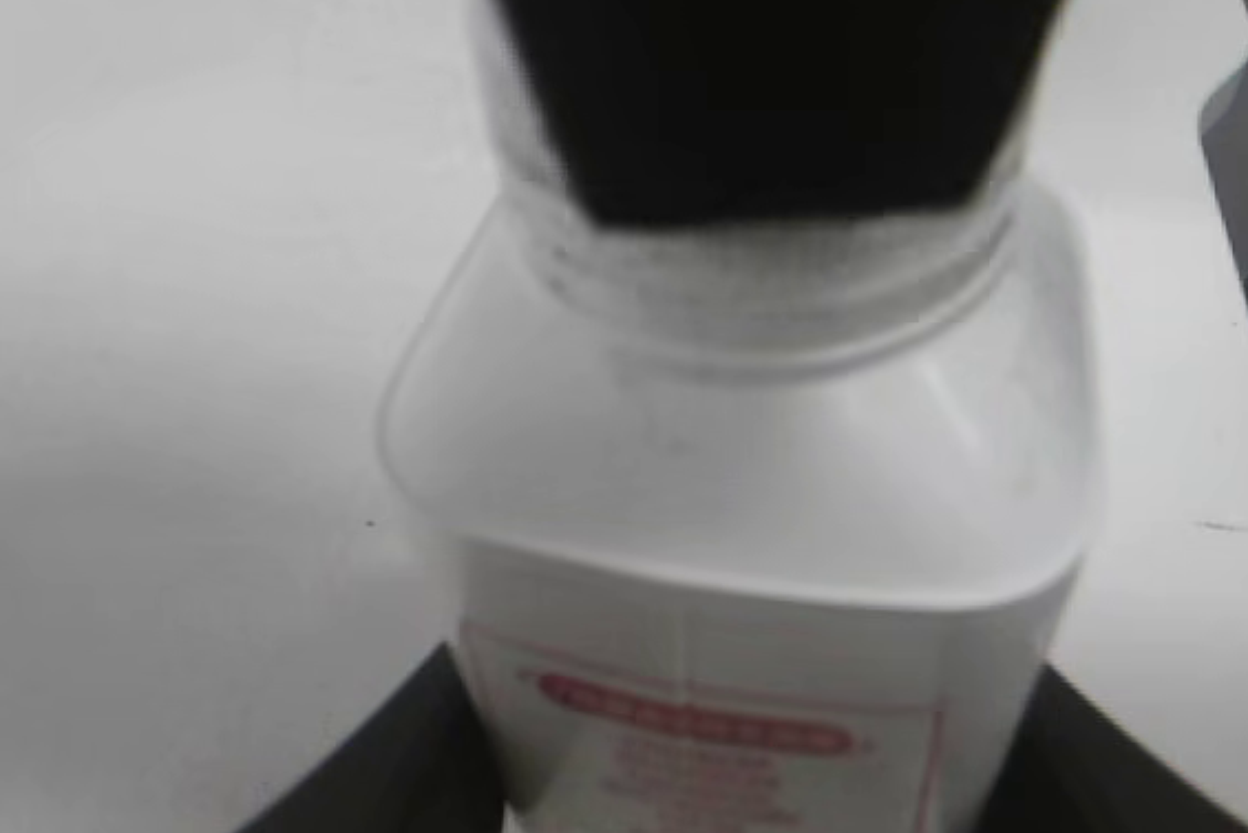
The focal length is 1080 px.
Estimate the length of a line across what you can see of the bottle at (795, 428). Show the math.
True span ≈ 12.9 cm
Edges: (381, 428), (1094, 428)
Span in pixels = 1094 - 381 = 713 px
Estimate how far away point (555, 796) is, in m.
0.100
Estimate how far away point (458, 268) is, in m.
0.229
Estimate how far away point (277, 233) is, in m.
0.235
